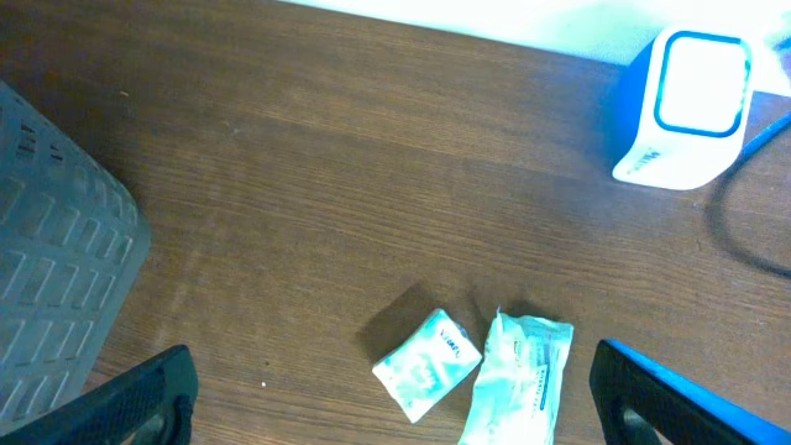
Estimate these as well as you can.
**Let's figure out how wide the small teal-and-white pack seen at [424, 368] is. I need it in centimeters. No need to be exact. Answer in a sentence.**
A grasp on the small teal-and-white pack seen at [424, 368] requires a jaw opening of about 5 cm.

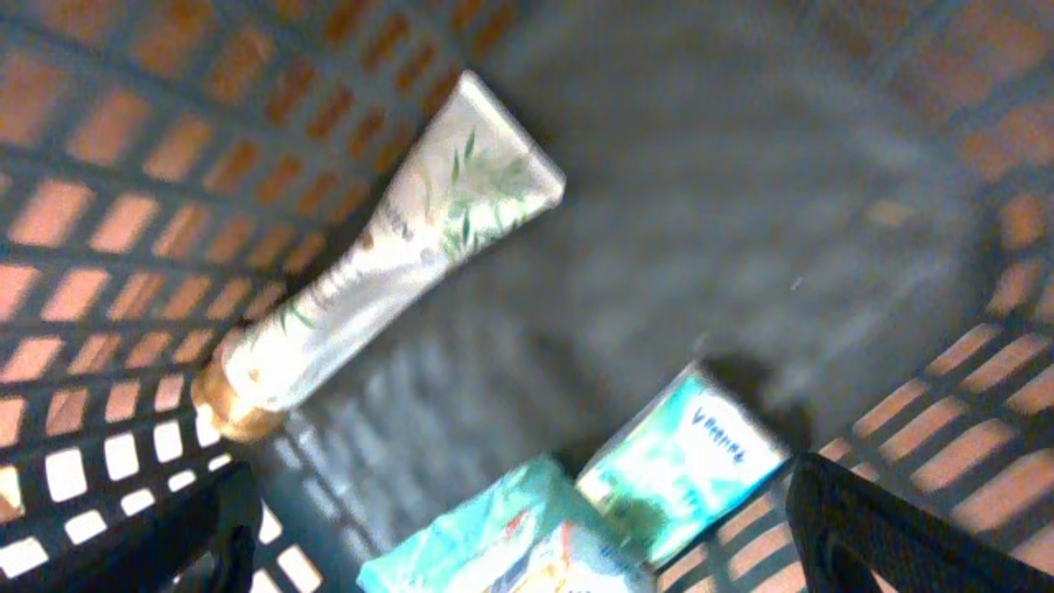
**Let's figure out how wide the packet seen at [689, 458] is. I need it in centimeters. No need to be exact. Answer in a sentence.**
A grasp on the packet seen at [689, 458] requires a jaw opening of about 5 cm.

